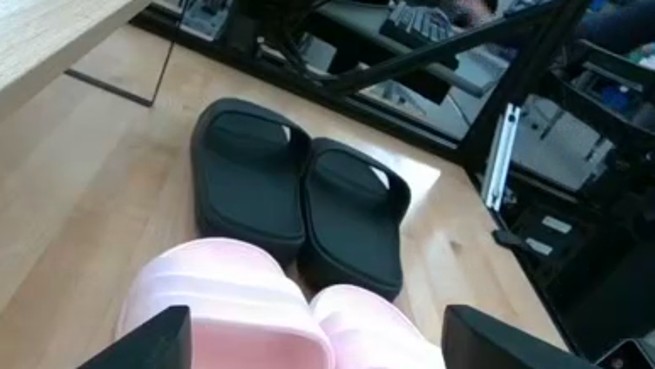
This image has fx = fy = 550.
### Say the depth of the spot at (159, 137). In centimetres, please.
47.4 centimetres.

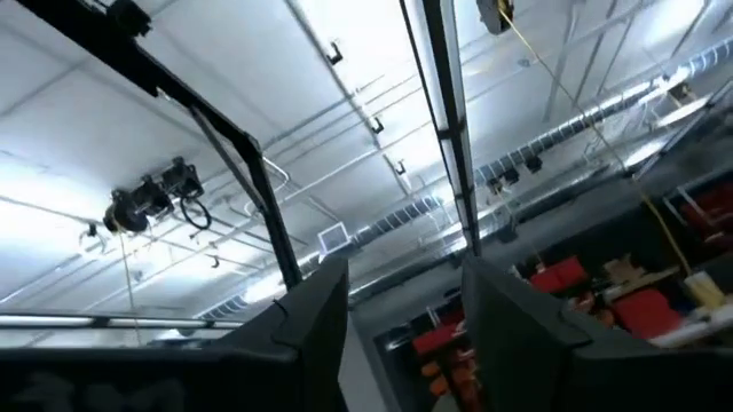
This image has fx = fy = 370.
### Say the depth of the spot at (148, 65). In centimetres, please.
69.1 centimetres.

